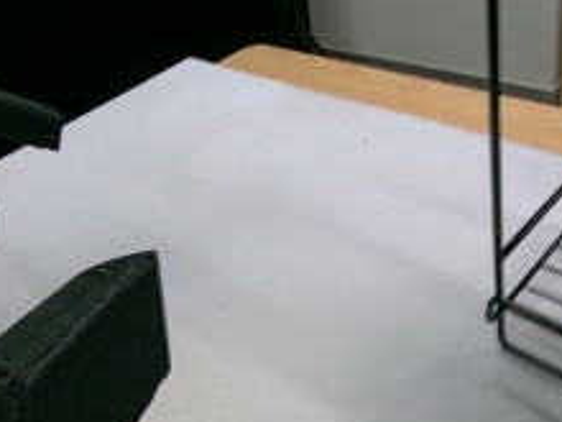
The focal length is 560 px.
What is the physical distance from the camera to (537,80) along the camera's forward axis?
1488 millimetres

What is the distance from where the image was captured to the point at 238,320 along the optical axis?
0.35 metres

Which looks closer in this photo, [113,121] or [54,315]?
[54,315]

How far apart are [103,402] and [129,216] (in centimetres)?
41.5

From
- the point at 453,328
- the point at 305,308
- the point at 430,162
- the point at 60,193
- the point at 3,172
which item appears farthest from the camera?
the point at 3,172

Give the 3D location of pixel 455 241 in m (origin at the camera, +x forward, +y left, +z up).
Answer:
(0.354, -0.116, -0.020)

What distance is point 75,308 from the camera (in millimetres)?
76

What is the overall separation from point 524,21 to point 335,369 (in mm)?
1421

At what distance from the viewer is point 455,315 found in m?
0.31

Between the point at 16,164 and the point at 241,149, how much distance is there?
0.806 feet

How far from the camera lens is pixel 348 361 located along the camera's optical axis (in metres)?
0.30

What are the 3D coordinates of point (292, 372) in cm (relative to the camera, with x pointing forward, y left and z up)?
(30.8, -0.7, -9.0)

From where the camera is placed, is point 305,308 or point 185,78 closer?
point 305,308

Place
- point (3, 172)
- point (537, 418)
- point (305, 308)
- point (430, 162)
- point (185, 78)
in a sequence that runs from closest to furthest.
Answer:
point (537, 418) → point (305, 308) → point (430, 162) → point (3, 172) → point (185, 78)

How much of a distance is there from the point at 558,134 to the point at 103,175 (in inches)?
16.02

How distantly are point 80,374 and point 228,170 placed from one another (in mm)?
430

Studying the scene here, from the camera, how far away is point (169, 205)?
474mm

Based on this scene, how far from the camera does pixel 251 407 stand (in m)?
0.30

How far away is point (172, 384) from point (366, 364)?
112mm

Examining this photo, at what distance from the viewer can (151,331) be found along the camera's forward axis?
8.7 cm

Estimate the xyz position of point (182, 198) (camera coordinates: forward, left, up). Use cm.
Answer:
(47.8, 7.9, 1.0)

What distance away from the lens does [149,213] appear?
472mm

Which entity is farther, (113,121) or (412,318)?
(113,121)
